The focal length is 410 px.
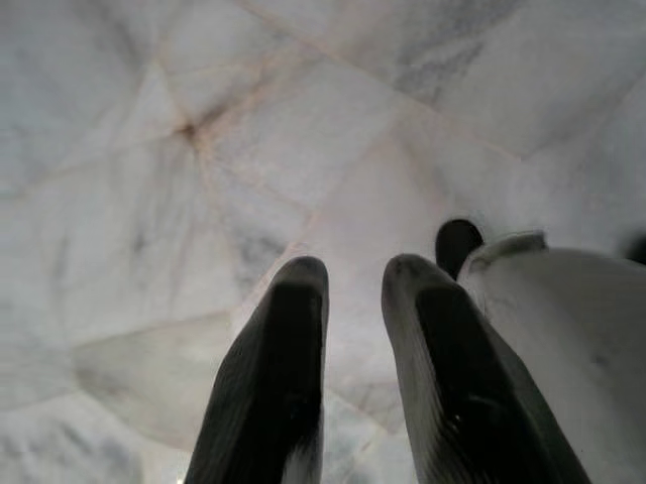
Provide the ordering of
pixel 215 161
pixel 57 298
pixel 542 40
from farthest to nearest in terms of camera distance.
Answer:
pixel 57 298, pixel 215 161, pixel 542 40

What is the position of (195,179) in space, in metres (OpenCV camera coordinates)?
(-0.230, -0.108, 0.724)

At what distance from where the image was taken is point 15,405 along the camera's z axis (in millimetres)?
851

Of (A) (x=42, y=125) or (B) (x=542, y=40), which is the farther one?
(A) (x=42, y=125)

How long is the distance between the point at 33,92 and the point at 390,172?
0.749 metres

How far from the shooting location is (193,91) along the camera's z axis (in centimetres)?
71.7

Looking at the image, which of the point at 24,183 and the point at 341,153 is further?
the point at 24,183

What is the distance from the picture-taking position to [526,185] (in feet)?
2.030

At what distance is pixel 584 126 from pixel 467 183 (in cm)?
18.1

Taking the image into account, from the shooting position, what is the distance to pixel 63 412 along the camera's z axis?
0.830 metres

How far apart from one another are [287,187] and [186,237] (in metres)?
0.205

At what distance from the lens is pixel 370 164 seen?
664mm

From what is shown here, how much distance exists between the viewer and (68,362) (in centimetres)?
82.1

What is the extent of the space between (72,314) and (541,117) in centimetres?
90.3

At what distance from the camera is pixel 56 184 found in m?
0.817

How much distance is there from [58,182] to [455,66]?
0.766m

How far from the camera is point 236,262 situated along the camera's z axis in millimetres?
717

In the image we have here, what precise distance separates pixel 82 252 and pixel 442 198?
674mm

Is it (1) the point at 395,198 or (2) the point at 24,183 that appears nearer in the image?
(1) the point at 395,198

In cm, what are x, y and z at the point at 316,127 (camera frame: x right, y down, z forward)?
(-1.7, -18.7, 67.9)

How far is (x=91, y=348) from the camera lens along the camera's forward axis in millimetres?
804

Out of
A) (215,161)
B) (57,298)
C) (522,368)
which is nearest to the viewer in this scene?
(522,368)

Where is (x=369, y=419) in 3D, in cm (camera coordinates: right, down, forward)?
(7.1, 29.4, 68.4)
